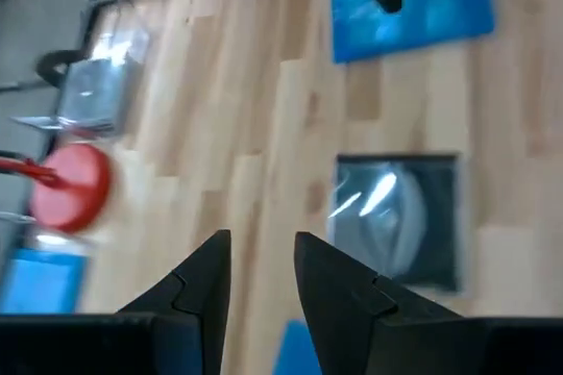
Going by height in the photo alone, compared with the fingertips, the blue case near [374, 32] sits higher.
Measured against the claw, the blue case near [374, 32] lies right.
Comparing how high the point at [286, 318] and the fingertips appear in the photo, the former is lower.
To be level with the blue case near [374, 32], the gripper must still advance 14.8 in.
